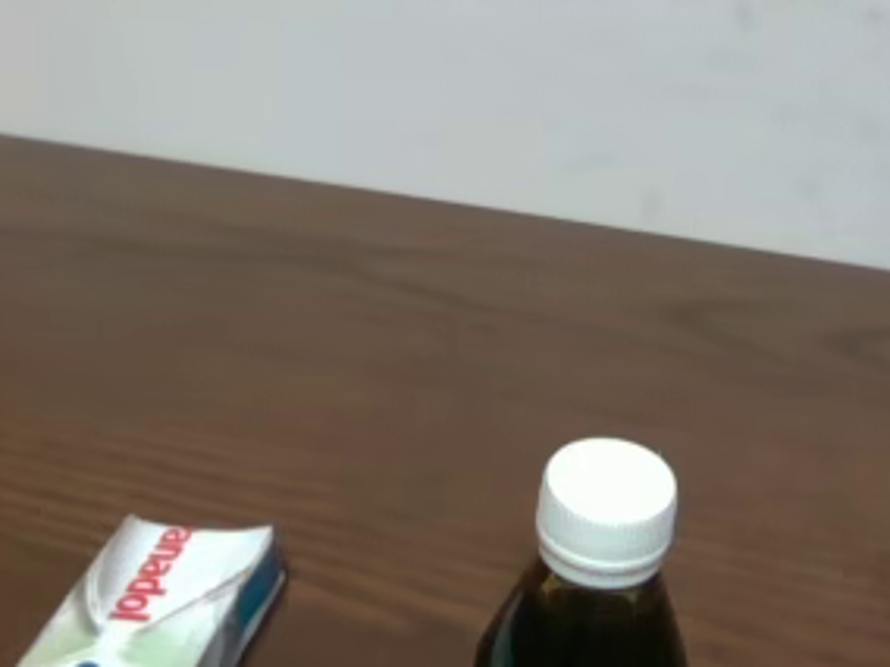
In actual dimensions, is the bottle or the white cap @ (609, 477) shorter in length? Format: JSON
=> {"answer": "white cap"}
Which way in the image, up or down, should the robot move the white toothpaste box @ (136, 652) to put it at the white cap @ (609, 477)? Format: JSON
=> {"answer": "up"}
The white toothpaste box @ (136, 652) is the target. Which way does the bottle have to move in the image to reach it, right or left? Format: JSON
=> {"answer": "left"}
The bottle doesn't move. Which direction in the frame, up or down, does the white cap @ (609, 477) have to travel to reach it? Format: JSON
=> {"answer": "down"}
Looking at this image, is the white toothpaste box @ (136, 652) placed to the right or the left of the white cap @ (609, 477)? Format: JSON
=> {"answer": "left"}
